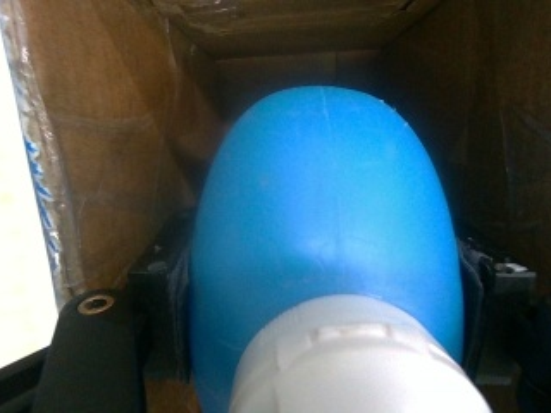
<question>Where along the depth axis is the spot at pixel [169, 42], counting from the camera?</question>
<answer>Around 0.122 metres</answer>
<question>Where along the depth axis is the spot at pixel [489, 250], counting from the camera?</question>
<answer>Around 0.077 metres</answer>
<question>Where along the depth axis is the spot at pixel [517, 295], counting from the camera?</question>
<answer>Around 0.071 metres</answer>
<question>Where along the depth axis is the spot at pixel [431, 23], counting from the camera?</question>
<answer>Around 0.133 metres</answer>
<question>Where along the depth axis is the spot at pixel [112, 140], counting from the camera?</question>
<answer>Around 0.083 metres</answer>
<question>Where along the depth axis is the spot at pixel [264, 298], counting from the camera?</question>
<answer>Around 0.071 metres</answer>
